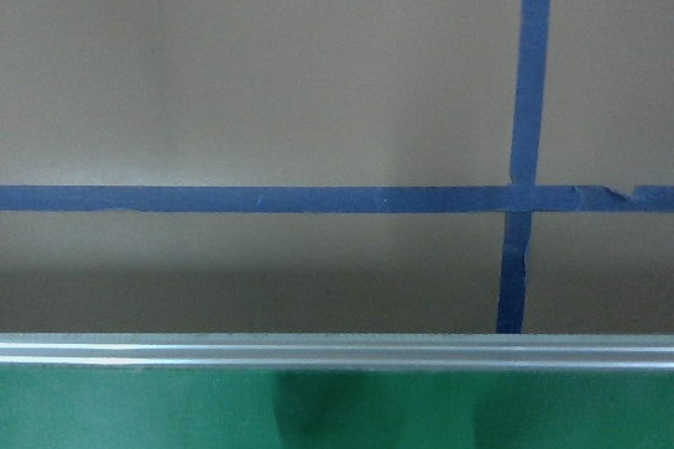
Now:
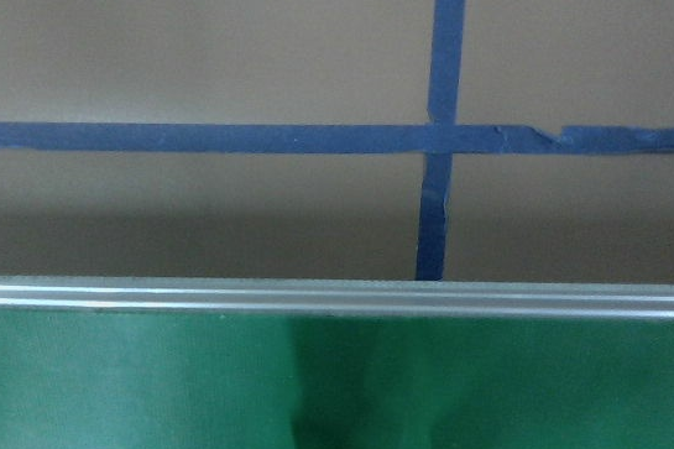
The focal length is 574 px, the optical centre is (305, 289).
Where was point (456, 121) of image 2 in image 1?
[536, 183]
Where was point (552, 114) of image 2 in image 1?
[625, 175]
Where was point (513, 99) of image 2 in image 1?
[589, 162]
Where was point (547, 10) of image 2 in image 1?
[621, 82]
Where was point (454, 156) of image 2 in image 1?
[534, 214]
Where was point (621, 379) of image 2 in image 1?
out of view
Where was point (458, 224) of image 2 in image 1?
[536, 277]
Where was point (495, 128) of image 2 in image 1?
[572, 188]
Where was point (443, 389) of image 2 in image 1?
[553, 438]
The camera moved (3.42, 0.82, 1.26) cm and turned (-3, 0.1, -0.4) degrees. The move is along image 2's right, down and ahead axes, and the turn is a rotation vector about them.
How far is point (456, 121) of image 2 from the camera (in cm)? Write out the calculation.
Same point in image 1: (536, 183)
Lens distortion: small
Corrected for the turn = (536, 183) rotated by (3, -0.1, 0.4) degrees = (538, 153)
Disparity in x = 538 - 456 = 82 px
Pixels from centre = 538 - 305 = 233 px
Depth = (focal length * move right - pixels from centre * move ahead) / disparity = (574 * 3.42 - 233 * 1.26) / 82 = (1963.08 - 293.58) / 82 = 1669.5 / 82 = 20.4 cm
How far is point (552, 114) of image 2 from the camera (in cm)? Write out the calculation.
Same point in image 1: (625, 175)
Lens distortion: small
Corrected for the turn = (625, 175) rotated by (3, -0.1, 0.4) degrees = (628, 146)
Disparity in x = 628 - 552 = 76 px
Pixels from centre = 628 - 305 = 323 px
Depth = (focal length * move right - pixels from centre * move ahead) / disparity = (574 * 3.42 - 323 * 1.26) / 76 = (1963.08 - 406.98) / 76 = 1556.1 / 76 = 20.5 cm
